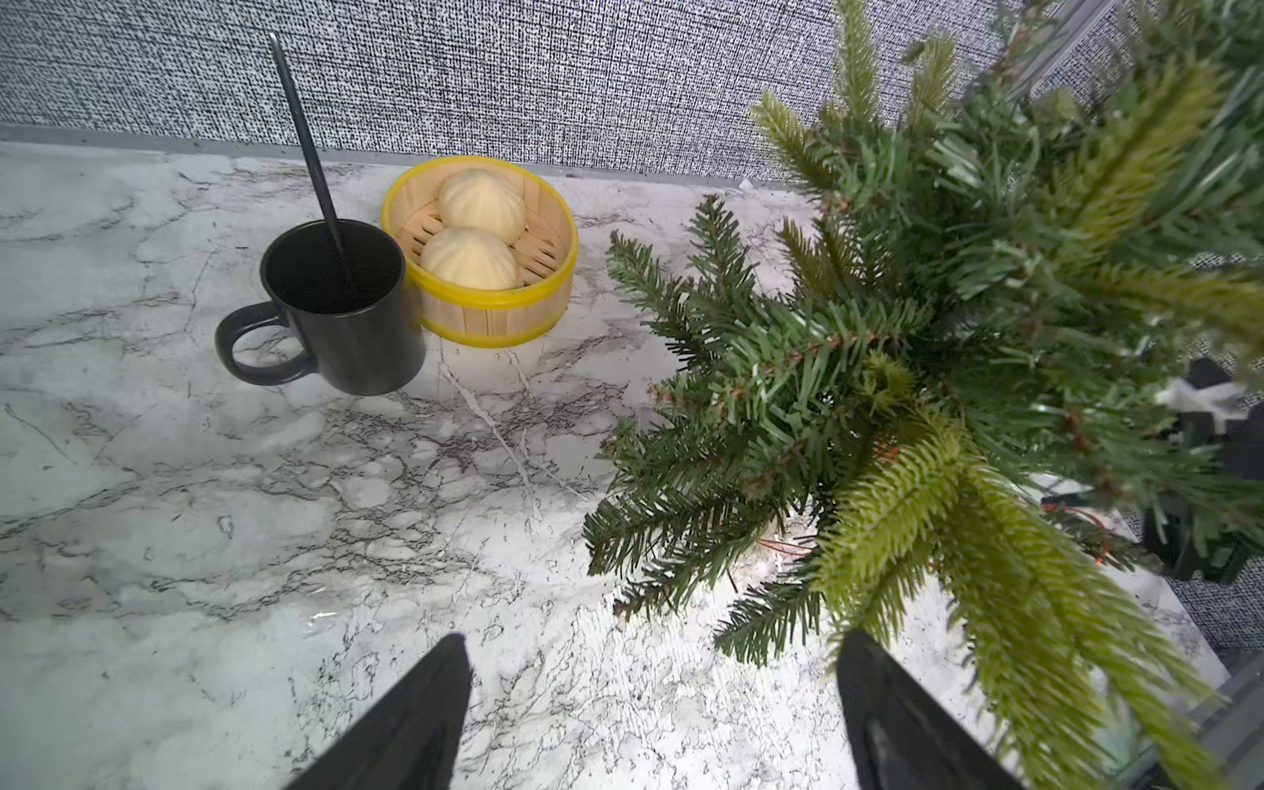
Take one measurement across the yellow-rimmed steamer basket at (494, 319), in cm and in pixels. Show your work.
Real span ≈ 17.1 cm
Edge pixels: (451, 157), (526, 340)
Apparent span = sqrt((526 - 451)^2 + (340 - 157)^2) = 198 px
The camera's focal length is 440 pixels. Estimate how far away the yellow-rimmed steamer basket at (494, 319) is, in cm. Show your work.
Depth = focal length * real span / apparent span = 440 * 17.1 / 198 = 38.0 cm
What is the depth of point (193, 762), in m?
0.239
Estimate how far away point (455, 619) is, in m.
0.302
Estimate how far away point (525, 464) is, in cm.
36.4
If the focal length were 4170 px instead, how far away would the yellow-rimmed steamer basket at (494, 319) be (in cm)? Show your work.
Depth = focal length * real span / apparent span = 4170 * 17.1 / 198 = 360.1 cm
